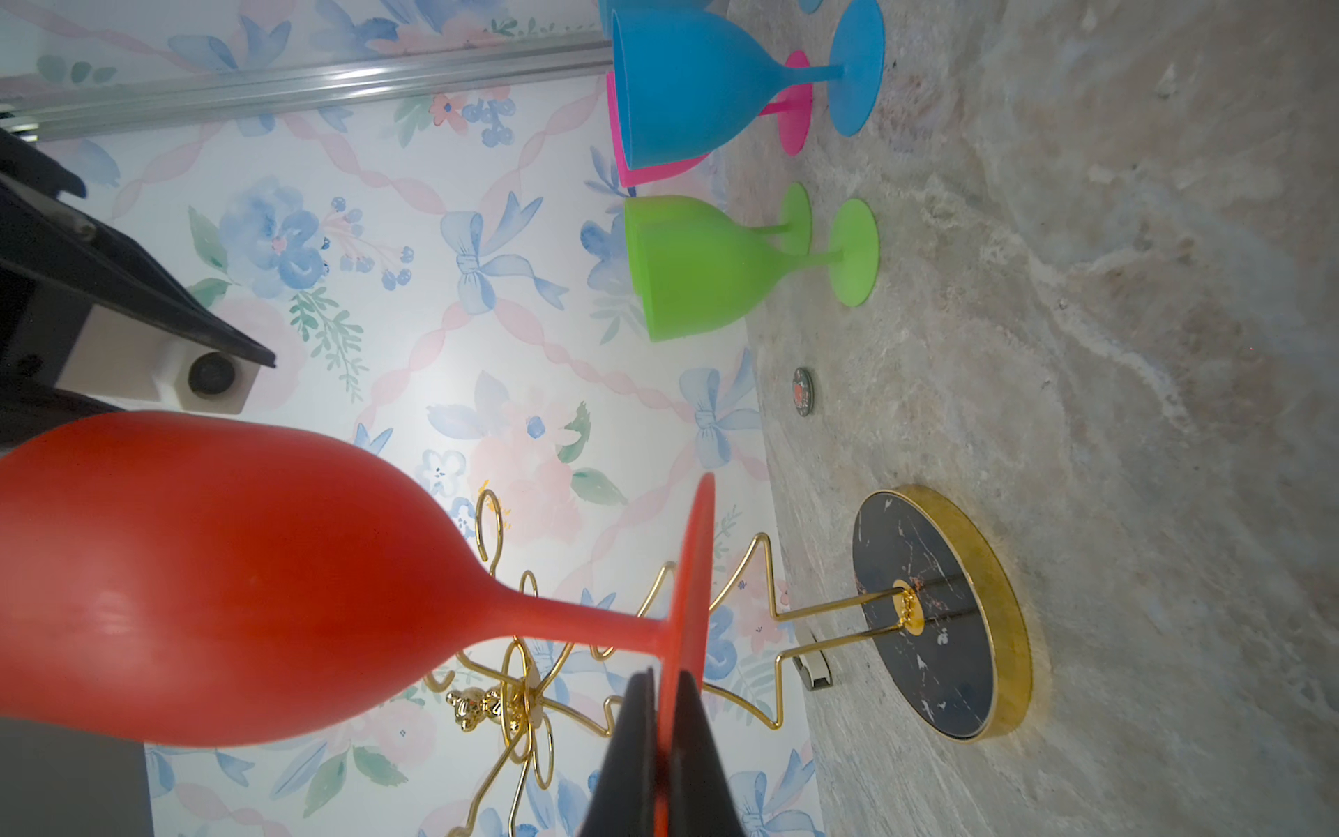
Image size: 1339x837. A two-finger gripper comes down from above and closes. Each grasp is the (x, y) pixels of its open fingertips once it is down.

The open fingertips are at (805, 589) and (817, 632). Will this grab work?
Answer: Yes

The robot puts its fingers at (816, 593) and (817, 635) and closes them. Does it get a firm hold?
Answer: Yes

